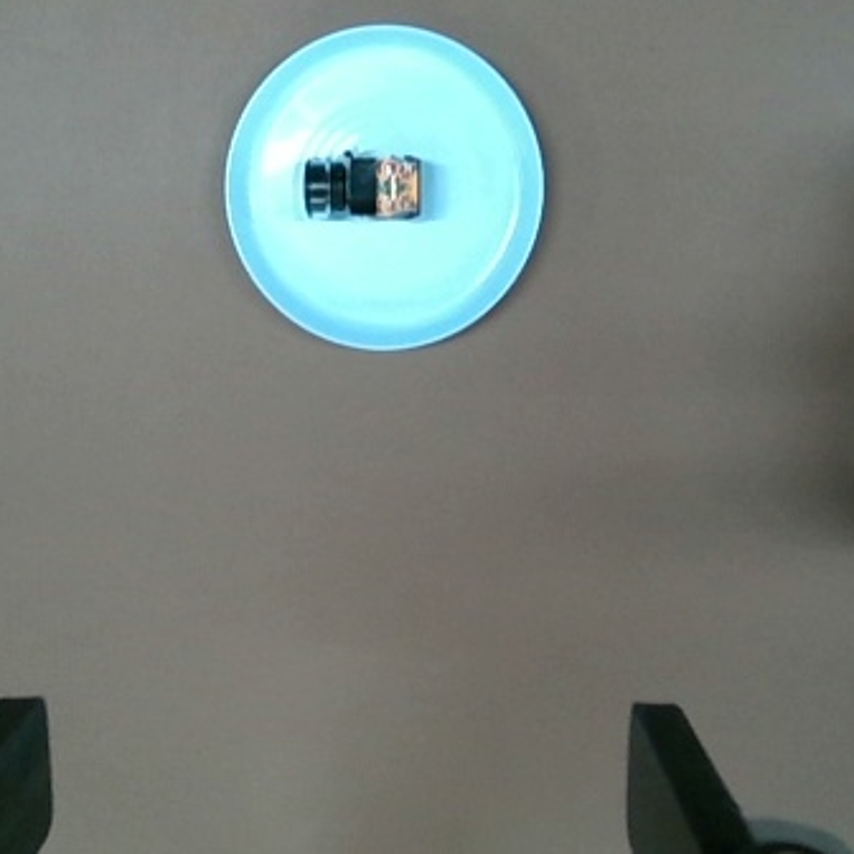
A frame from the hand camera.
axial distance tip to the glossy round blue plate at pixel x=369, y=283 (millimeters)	438
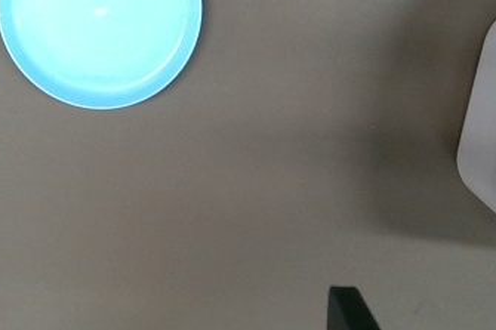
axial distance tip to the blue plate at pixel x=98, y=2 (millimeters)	377
